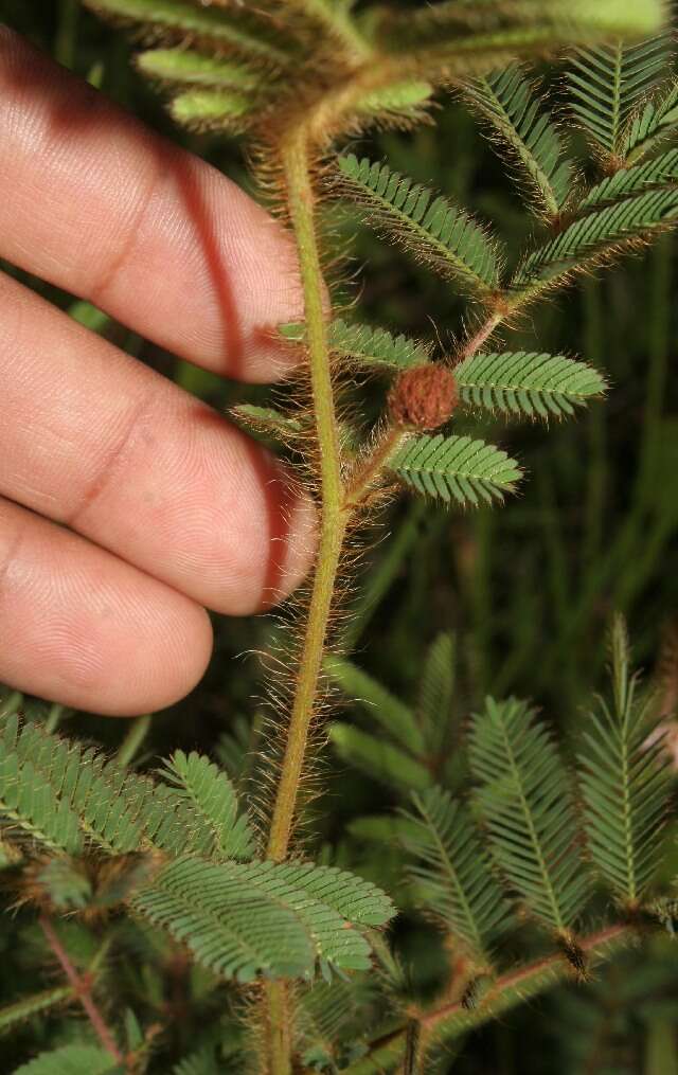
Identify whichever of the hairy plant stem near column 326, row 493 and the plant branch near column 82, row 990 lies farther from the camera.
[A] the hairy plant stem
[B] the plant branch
B
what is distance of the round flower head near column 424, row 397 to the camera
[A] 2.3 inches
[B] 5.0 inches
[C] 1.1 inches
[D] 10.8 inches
B
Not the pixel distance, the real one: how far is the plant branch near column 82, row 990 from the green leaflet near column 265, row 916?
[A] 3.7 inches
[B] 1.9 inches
B
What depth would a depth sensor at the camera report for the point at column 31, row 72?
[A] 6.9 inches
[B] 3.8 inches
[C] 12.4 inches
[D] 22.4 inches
A
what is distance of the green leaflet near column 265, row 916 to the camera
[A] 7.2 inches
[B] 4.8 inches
B
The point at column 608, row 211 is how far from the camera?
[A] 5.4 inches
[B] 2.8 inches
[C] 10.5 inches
A
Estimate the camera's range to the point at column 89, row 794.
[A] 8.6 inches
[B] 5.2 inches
B
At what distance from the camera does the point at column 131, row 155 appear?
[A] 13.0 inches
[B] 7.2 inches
B
